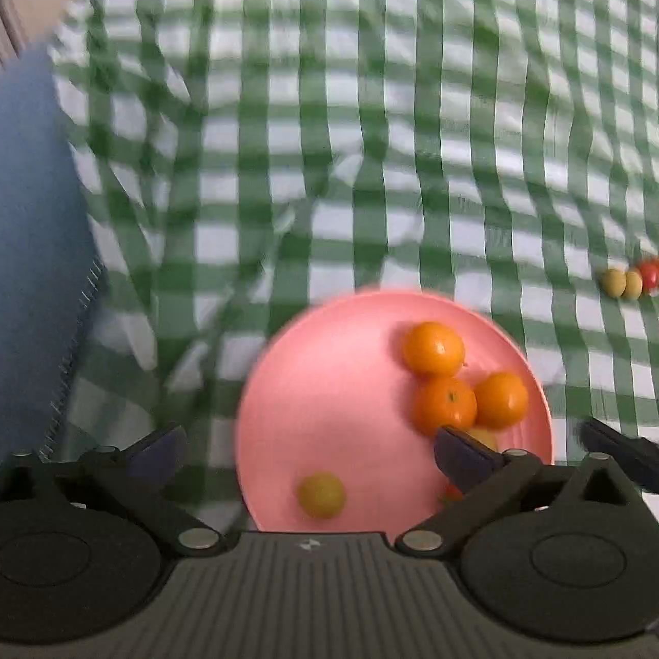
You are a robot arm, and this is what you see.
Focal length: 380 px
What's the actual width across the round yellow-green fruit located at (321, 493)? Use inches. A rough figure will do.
About 1 in.
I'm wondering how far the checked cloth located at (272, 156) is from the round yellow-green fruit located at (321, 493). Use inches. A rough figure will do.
Roughly 11 in in a straight line.
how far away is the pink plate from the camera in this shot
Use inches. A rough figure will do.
9 in or so.
